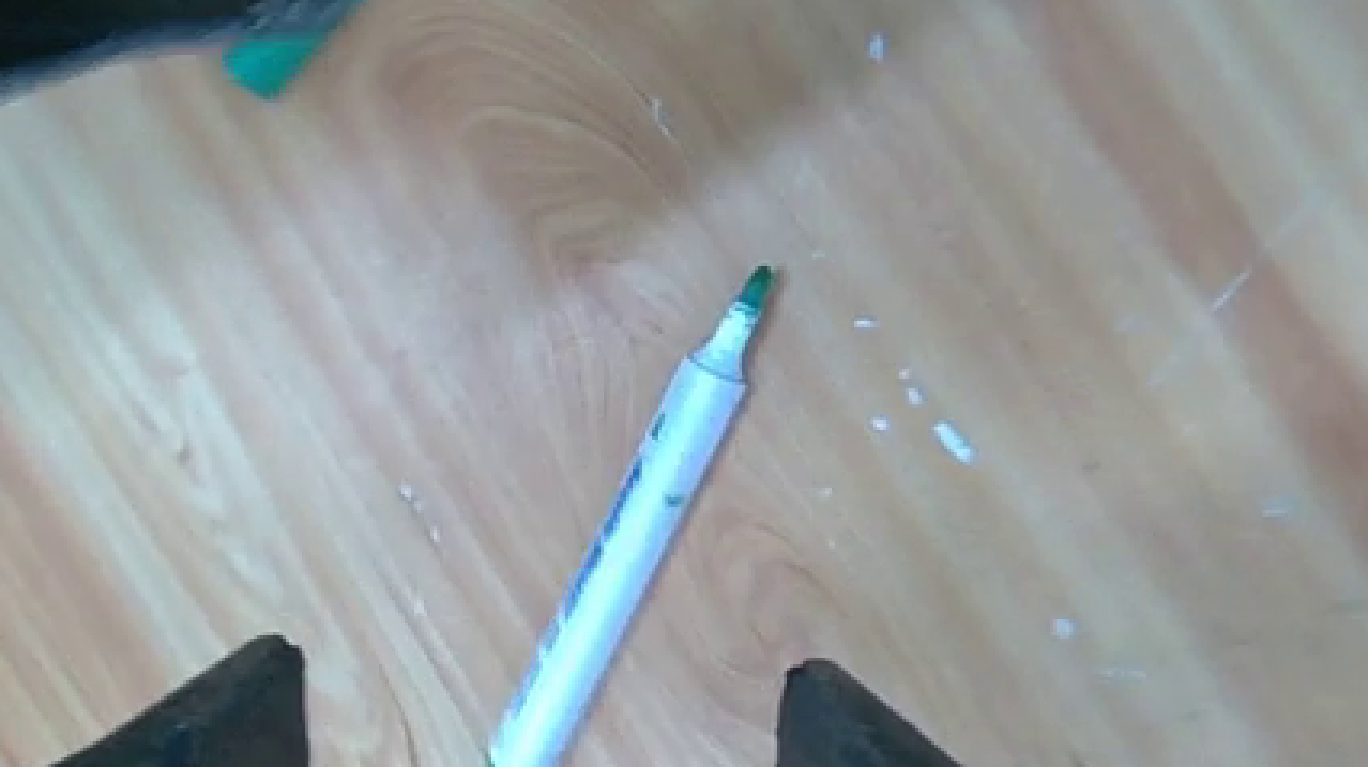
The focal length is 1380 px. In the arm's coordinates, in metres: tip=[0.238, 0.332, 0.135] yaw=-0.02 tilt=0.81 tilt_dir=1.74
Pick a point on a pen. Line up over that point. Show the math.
Pen: pixel (582, 637)
Where the gripper would land: (688, 552)
Error right in the image ≈ -0.020 m
Error up in the image ≈ -0.015 m
Image right, in the arm's axes = (cos(yaw), sin(yaw)) = (cos(-0.02), sin(-0.02)) = (1.000, -0.020)
Image up, in the arm's axes = (-sin(yaw), cos(yaw)) = (0.020, 1.000)
Move = error right × image right + error up × image up = -0.020 × (1.000, -0.020) + (-0.015) × (0.020, 1.000) = (-0.020, -0.015) m
Target = tip + move = (0.238, 0.332) + (-0.020, -0.015) = (0.218, 0.317) m
Distance to move = √((-0.020)² + (-0.015)²) = 0.025 m
Lined up to begin with (within 0.02 m)? 0.025 ≥ 0.02, so no
